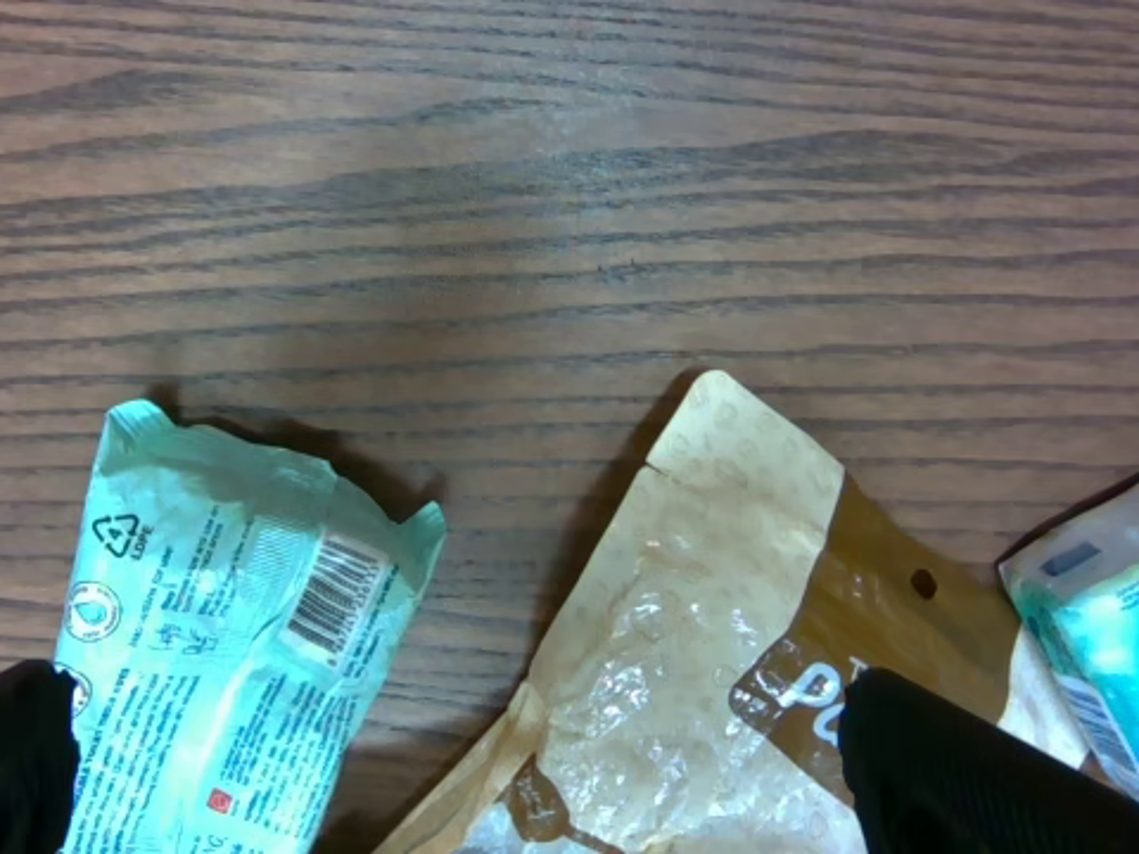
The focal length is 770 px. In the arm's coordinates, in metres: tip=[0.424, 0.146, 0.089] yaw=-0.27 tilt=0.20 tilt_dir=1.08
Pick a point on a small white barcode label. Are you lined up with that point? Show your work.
Small white barcode label: at (352, 568)
Spot straight below the gripper: (458, 479)
Error right in the picture: about -0.023 m
Error up in the picture: about -0.014 m
Picture right, in the arm's axes = (cos(yaw), sin(yaw)) = (cos(-0.27), sin(-0.27)) = (0.964, -0.267)
Picture up, in the arm's axes = (-sin(yaw), cos(yaw)) = (0.267, 0.964)
Move = error right * picture right + error up * picture up = -0.023 * (0.964, -0.267) + (-0.014) * (0.267, 0.964) = (-0.026, -0.007) m
Goal = tip + move = (0.424, 0.146) + (-0.026, -0.007) = (0.398, 0.139) m
Distance to move = sqrt((-0.026)^2 + (-0.007)^2) = 0.027 m
Lined up (within 0.02 m)? 0.027 >= 0.02, so no
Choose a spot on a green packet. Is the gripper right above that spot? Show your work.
Green packet: at (247, 577)
Spot straight below the gripper: (458, 479)
Error right in the picture: about -0.045 m
Error up in the picture: about -0.016 m
Picture right, in the arm's axes = (cos(yaw), sin(yaw)) = (cos(-0.27), sin(-0.27)) = (0.964, -0.267)
Picture up, in the arm's axes = (-sin(yaw), cos(yaw)) = (0.267, 0.964)
Move = error right * picture right + error up * picture up = -0.045 * (0.964, -0.267) + (-0.016) * (0.267, 0.964) = (-0.048, -0.003) m
Goal = tip + move = (0.424, 0.146) + (-0.048, -0.003) = (0.376, 0.143) m
Distance to move = sqrt((-0.048)^2 + (-0.003)^2) = 0.048 m
Lined up (within 0.02 m)? 0.048 >= 0.02, so no
